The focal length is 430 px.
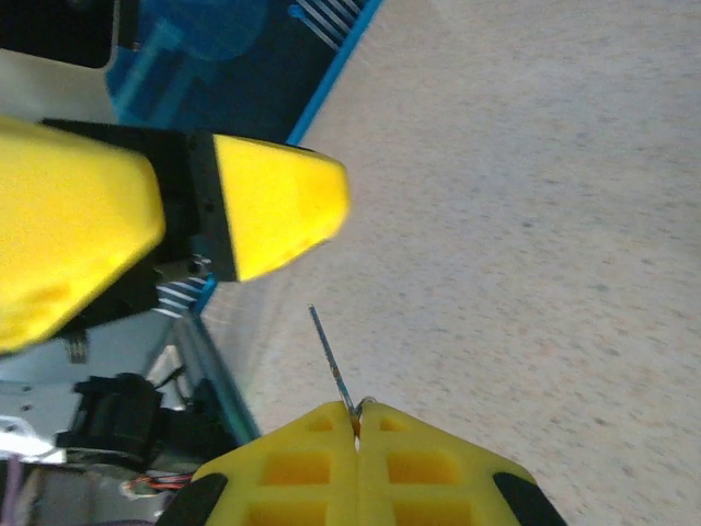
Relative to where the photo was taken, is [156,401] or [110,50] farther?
[156,401]

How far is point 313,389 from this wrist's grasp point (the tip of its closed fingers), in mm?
320

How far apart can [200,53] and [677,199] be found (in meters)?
0.652

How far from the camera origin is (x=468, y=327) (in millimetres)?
303

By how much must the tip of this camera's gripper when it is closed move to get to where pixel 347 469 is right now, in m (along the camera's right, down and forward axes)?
(-0.002, -0.004, -0.028)

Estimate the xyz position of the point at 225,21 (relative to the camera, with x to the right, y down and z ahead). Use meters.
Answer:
(-0.195, -0.378, 0.653)

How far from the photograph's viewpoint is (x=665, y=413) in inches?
7.88

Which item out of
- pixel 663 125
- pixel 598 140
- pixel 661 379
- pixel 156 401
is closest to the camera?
pixel 661 379

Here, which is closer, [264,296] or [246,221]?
[246,221]

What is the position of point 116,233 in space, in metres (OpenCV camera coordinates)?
(-0.041, -0.006, 0.075)

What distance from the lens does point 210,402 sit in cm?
52.6

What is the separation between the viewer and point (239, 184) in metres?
0.152

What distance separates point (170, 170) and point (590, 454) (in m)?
0.238

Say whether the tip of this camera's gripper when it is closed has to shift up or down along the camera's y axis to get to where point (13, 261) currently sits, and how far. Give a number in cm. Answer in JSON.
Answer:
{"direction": "up", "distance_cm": 3.6}

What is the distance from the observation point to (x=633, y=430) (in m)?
0.207

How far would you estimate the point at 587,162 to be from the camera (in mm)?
286

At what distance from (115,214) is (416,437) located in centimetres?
6.6

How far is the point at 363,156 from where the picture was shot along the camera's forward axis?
514 mm

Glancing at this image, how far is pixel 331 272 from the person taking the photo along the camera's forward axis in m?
0.462

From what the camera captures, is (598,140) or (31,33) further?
(598,140)

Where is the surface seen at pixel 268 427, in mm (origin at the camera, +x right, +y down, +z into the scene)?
(-83, 161, 428)

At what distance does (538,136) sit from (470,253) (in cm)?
10.4

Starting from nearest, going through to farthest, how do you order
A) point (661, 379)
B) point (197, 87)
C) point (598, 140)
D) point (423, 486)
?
point (423, 486) → point (661, 379) → point (598, 140) → point (197, 87)

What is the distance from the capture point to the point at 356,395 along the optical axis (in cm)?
35.7

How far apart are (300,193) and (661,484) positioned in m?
0.204

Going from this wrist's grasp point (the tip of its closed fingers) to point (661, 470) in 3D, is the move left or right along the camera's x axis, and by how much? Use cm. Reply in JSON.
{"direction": "right", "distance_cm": 13.9}

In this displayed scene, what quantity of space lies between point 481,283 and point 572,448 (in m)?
0.123
